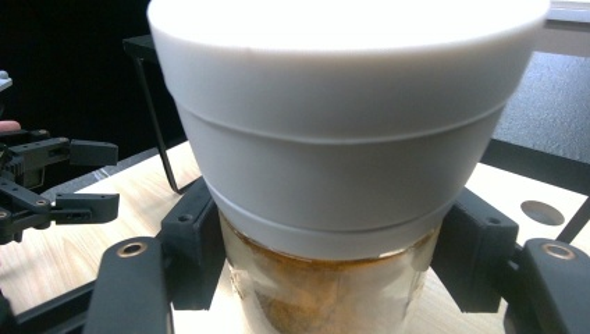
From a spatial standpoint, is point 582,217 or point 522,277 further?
point 582,217

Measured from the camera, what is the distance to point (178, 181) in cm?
41.0

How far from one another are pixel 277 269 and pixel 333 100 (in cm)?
4.4

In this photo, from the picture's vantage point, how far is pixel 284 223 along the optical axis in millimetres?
60

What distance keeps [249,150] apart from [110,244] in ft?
1.120

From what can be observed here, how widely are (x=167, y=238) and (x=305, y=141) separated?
48mm

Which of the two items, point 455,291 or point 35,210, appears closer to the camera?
point 455,291

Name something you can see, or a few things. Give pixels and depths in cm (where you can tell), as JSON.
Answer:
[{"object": "glass jar", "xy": [327, 288]}, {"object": "white lid", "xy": [341, 125], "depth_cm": 4.5}]

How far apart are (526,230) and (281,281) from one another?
14.55 inches

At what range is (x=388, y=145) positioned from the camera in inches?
1.87

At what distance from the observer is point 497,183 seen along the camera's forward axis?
0.398m

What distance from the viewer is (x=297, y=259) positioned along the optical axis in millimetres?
67

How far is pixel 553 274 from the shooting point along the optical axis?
0.198 feet

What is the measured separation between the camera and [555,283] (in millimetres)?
59

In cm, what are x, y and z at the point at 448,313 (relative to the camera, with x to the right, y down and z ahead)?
(13.1, 12.5, 25.5)

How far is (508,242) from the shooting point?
72 mm

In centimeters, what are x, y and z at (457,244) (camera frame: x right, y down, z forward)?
(4.3, 2.1, 8.0)

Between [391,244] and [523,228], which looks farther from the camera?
[523,228]
